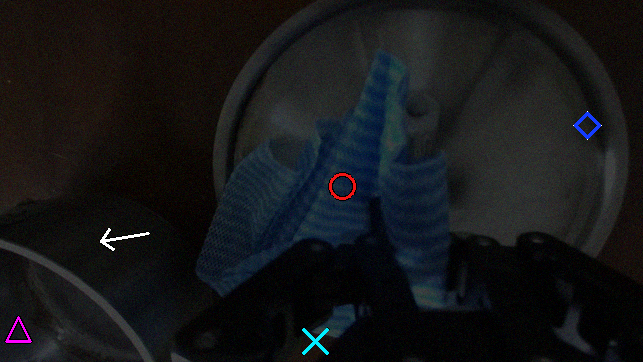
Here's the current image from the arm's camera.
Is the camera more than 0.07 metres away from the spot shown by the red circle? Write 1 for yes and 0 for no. 1
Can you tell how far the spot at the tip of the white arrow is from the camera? 0.173 metres
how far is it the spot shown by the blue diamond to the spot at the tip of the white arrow 0.239 metres
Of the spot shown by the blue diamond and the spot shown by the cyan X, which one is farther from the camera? the spot shown by the blue diamond
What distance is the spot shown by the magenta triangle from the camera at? 0.245 metres
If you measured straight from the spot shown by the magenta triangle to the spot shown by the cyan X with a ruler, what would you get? 0.243 metres
